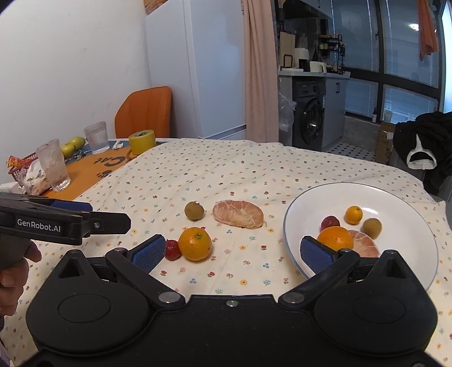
From where the camera stands, is the yellow tape roll or the red fruit at x=171, y=250 closer? Return JSON.
Answer: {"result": "red fruit"}
Is the small orange fruit at x=195, y=242's width under 6cm? Return JSON.
Answer: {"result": true}
I'm wondering how far the white plate at x=405, y=232 is from the yellow tape roll at x=141, y=142. In centimetres, please. Return JSON.
Answer: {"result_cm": 62.1}
